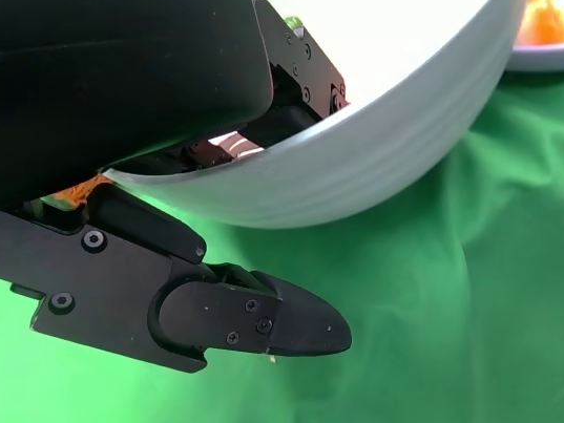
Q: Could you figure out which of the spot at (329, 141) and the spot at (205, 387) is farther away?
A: The spot at (205, 387)
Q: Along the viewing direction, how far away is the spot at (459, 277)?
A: 0.165 m
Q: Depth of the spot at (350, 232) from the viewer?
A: 0.195 m
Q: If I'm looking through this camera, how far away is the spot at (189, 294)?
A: 0.112 m
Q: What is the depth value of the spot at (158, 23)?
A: 0.079 m
